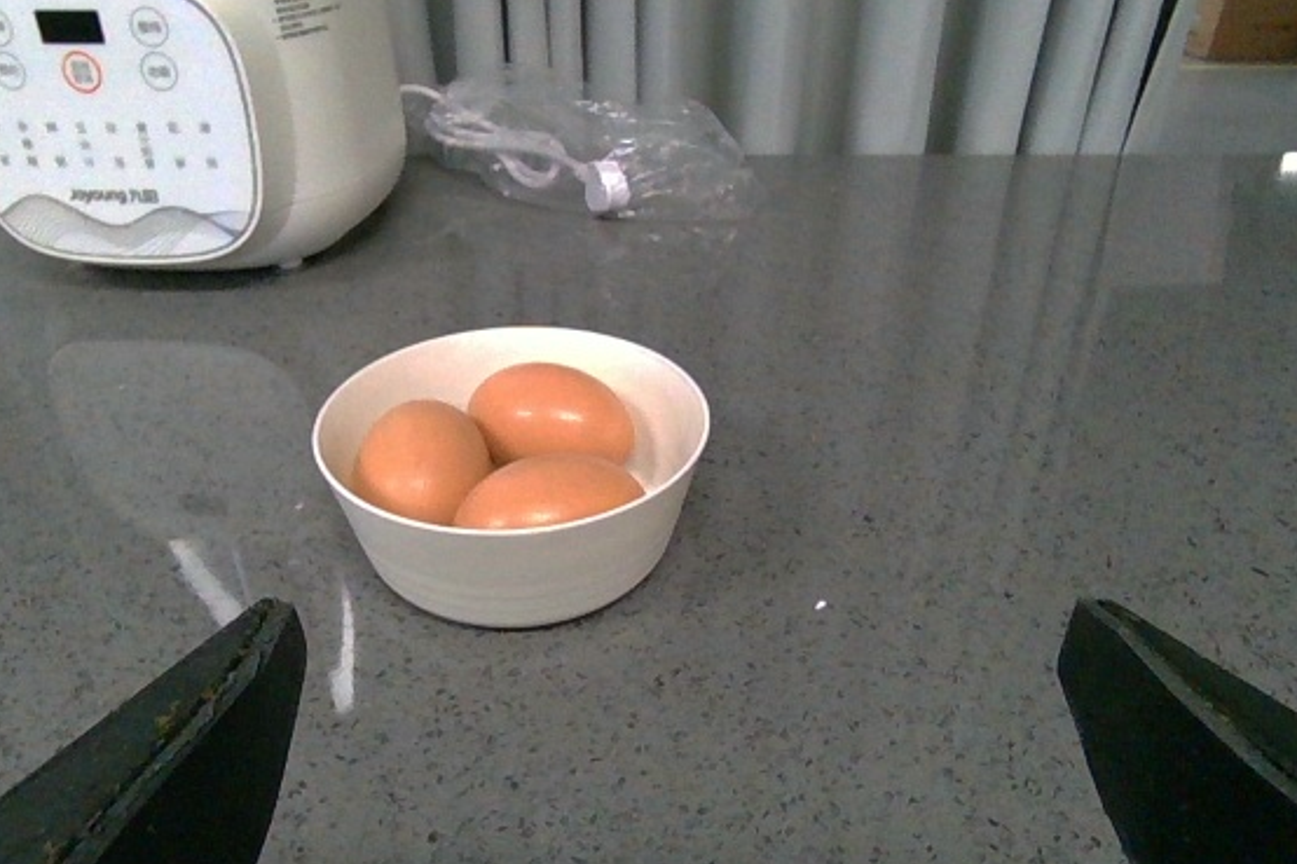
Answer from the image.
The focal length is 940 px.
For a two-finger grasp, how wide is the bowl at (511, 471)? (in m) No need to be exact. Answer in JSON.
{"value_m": 0.11}
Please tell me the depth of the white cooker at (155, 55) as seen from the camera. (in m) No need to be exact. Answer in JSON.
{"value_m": 0.41}
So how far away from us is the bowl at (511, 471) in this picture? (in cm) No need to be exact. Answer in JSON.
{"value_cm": 26}
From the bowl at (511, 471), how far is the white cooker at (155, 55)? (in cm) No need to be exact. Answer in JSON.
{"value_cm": 28}
